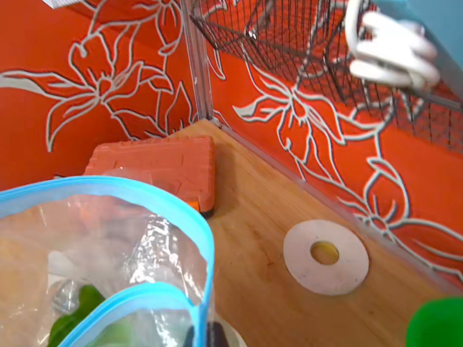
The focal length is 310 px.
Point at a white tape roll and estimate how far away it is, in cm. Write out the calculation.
Pixel: (336, 278)
Edge pixels: (283, 257), (368, 257)
Size in pixels = 368 - 283 = 85 px
True size ≈ 12.4 cm
Distance from the camera = focal length · true size / size in pixels = 310 · 12.4 / 85 = 45.2 cm
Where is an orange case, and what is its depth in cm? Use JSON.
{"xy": [176, 162], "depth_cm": 61.3}
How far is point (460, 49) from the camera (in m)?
0.21
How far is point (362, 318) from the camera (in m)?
0.41
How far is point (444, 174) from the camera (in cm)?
39.5
